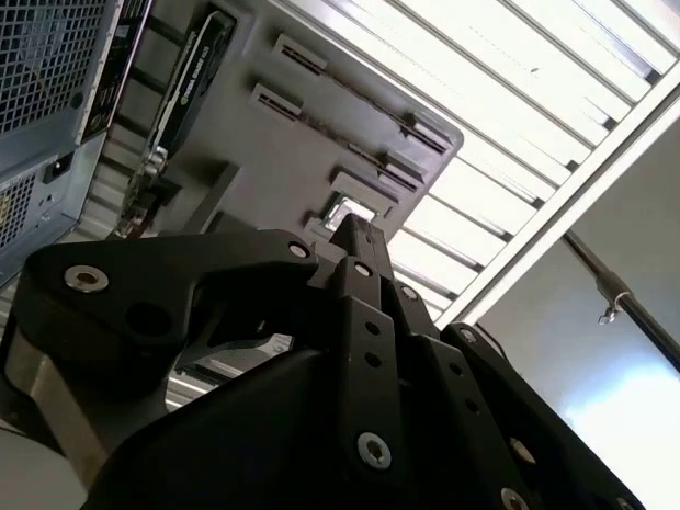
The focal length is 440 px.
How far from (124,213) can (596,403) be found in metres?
1.327

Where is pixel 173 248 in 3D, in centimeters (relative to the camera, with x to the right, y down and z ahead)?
(-3.4, -0.1, 8.9)

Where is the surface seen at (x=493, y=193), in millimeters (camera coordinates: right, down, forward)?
(131, -53, 370)

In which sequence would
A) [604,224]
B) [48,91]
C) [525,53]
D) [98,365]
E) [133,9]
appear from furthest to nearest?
1. [604,224]
2. [525,53]
3. [133,9]
4. [48,91]
5. [98,365]

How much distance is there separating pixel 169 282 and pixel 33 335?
22mm

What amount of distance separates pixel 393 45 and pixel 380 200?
0.379 feet

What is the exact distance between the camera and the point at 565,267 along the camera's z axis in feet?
2.953

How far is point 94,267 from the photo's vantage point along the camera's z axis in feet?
0.242

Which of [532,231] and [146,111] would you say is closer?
[146,111]

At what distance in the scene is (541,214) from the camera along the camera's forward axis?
38.0 cm

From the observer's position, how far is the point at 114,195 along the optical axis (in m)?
0.376

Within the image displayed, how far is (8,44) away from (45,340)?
17.9 cm

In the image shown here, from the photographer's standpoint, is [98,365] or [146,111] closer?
[98,365]

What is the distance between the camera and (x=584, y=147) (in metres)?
0.348

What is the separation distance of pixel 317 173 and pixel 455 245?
0.471 feet

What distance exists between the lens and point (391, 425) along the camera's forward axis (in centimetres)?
6.8

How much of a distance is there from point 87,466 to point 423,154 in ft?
1.048

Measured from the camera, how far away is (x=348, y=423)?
64 mm

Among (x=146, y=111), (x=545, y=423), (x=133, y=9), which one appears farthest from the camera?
(x=146, y=111)

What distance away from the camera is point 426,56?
0.312 m

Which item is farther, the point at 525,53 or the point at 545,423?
the point at 525,53

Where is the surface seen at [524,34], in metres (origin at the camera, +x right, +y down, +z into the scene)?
(0.131, -0.157, 0.304)

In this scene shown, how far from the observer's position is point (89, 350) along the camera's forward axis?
65 mm
